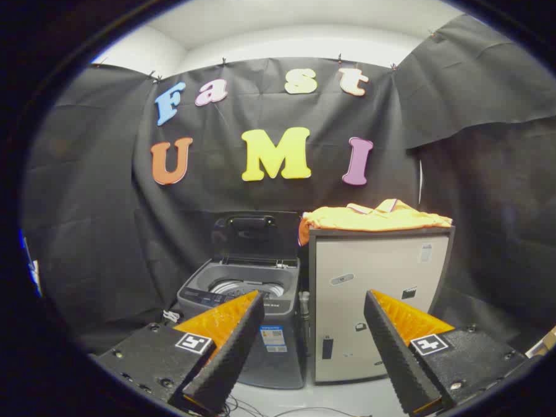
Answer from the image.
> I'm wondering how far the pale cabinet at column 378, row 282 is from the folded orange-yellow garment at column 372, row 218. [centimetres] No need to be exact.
19 cm.
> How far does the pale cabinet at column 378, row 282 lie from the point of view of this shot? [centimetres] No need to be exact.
42 cm.
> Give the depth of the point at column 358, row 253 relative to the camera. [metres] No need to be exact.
0.42 m.
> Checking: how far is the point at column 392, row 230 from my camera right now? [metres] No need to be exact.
0.39 m.
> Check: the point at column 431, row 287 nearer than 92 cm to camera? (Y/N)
Y.
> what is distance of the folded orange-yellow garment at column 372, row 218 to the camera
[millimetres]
467 mm.
